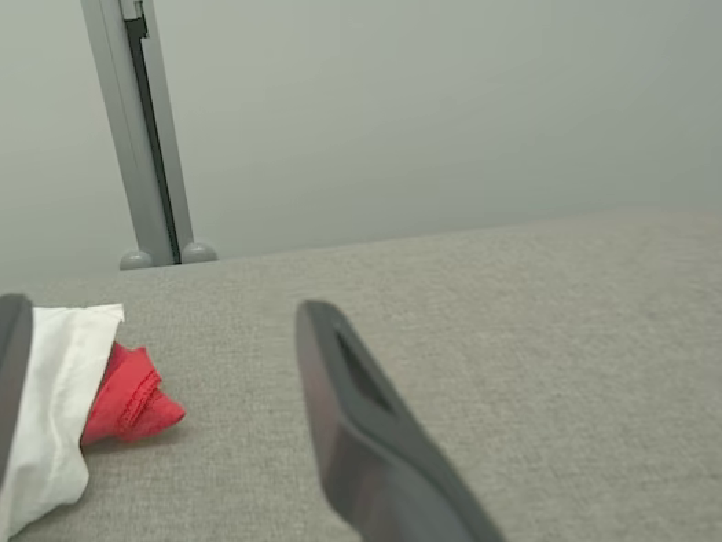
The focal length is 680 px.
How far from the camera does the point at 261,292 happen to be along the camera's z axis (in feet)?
1.27

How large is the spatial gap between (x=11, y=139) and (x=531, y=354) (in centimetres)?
55.6

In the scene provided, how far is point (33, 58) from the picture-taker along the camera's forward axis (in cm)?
60.6

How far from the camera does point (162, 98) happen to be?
0.65m

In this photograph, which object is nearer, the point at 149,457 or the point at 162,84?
the point at 149,457

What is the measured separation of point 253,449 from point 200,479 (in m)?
0.03

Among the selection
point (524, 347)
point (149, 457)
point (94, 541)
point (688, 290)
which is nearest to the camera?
point (94, 541)

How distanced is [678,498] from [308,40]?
0.51 metres

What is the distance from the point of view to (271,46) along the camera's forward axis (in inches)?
25.11

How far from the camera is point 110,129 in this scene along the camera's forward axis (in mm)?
651

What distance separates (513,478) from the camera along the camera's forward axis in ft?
0.85

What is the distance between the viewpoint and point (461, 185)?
73.0 cm

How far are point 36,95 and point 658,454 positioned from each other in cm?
59.9

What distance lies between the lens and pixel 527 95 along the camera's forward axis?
0.69 metres

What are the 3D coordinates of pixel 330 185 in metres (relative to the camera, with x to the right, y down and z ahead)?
(-0.033, -0.089, 0.712)

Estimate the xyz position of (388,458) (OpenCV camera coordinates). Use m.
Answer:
(0.003, 0.021, 0.080)

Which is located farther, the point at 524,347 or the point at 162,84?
the point at 162,84

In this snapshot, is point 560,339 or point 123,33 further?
point 123,33

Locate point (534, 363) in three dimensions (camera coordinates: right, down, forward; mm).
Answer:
(71, 40, 319)

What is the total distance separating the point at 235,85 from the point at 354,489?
615 mm

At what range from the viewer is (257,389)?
29.9cm

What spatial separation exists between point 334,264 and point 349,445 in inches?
13.43

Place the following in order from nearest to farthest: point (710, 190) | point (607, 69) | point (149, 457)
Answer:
point (149, 457) → point (607, 69) → point (710, 190)
